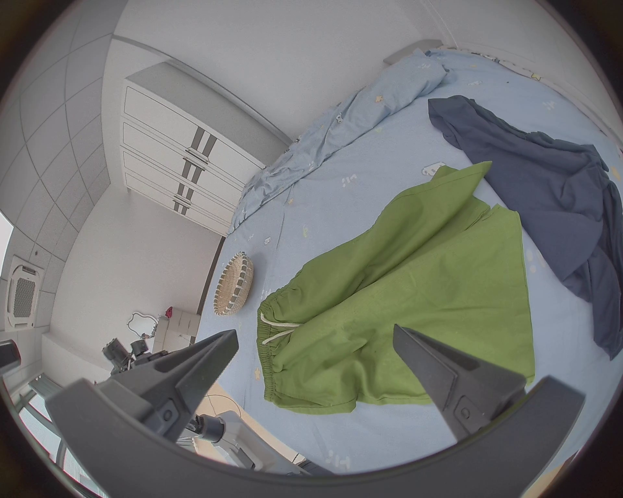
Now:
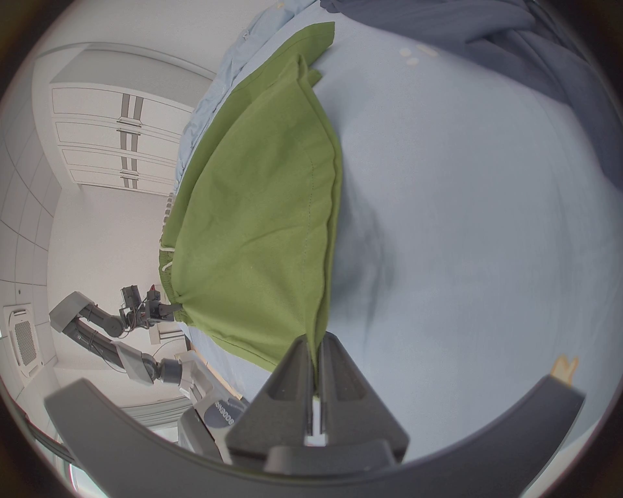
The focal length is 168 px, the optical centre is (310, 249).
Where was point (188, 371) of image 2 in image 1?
[232, 433]
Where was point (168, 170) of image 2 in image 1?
[220, 209]
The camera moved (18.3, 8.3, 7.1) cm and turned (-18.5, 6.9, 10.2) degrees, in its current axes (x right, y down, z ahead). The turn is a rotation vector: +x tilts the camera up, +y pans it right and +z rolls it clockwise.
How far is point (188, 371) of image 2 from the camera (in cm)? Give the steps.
Same point in image 1: (232, 433)
Lens distortion: too large to triangulate
Estimated depth ≈ 35.5 cm
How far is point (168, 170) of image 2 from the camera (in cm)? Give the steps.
Same point in image 1: (220, 209)
Lens distortion: too large to triangulate
Estimated depth ≈ 142.0 cm
